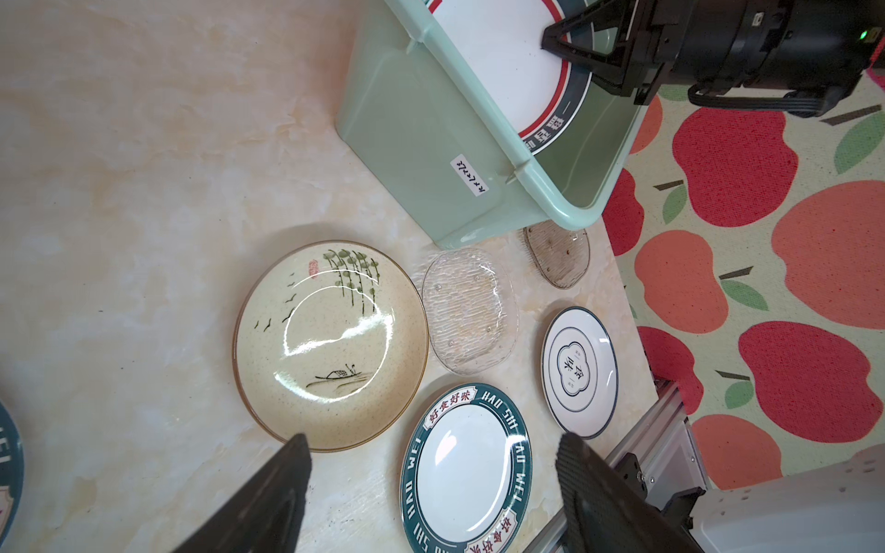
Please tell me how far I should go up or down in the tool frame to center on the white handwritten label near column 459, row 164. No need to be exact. 4 cm up
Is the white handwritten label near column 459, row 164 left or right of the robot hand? right
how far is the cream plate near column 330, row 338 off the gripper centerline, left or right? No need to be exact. 10 cm to the left
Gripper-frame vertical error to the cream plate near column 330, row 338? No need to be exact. 11 cm down
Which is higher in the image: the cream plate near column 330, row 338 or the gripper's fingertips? the cream plate near column 330, row 338
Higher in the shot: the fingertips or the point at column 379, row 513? the fingertips
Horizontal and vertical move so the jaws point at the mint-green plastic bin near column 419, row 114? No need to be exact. 1 cm to the left, 8 cm up
